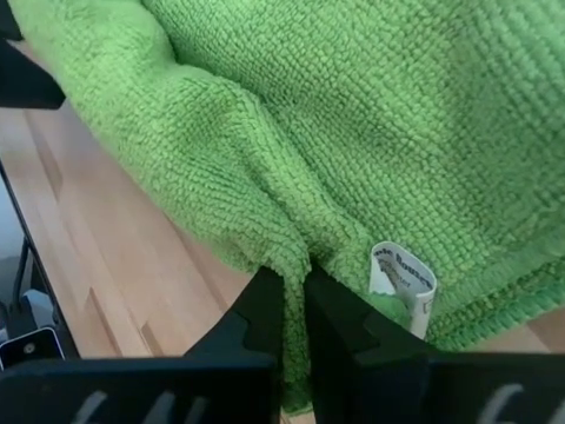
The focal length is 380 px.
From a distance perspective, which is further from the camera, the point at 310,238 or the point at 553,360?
the point at 310,238

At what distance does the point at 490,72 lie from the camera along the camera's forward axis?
72 mm

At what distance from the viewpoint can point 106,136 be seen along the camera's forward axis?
11.8cm

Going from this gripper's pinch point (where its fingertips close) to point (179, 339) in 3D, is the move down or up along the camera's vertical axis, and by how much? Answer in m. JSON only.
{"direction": "down", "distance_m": 0.041}

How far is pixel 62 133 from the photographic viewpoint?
9.20 inches

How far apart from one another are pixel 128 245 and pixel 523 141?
0.177 meters

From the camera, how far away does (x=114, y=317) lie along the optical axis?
22.9 centimetres

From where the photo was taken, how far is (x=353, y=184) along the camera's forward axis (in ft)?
0.321

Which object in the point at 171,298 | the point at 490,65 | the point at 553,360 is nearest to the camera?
the point at 553,360

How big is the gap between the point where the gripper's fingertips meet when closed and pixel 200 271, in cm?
5.5

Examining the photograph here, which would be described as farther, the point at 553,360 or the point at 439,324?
the point at 439,324

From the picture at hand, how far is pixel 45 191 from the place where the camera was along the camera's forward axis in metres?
0.288

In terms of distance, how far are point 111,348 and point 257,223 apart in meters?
0.201

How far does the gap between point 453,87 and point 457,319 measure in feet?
0.164

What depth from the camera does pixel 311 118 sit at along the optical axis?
10.3 centimetres

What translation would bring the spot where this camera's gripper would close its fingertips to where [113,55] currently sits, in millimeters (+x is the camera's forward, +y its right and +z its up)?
(7, -56, 68)

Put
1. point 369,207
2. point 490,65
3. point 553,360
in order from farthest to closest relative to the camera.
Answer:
point 369,207
point 490,65
point 553,360

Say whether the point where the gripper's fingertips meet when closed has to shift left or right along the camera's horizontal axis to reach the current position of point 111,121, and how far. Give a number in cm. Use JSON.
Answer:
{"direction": "left", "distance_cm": 5.6}

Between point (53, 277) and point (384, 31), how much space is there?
1.097ft

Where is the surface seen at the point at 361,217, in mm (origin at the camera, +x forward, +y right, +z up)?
(98, 20, -1)

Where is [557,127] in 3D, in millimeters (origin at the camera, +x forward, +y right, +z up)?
(67, 46, 14)

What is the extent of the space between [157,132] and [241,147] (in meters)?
0.025

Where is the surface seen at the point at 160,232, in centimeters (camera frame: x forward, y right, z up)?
(16.8, -5.5, -0.9)

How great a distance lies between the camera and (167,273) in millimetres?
170

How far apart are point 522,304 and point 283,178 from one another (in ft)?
0.197

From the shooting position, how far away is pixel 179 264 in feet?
0.531

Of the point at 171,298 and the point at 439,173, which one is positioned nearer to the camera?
the point at 439,173
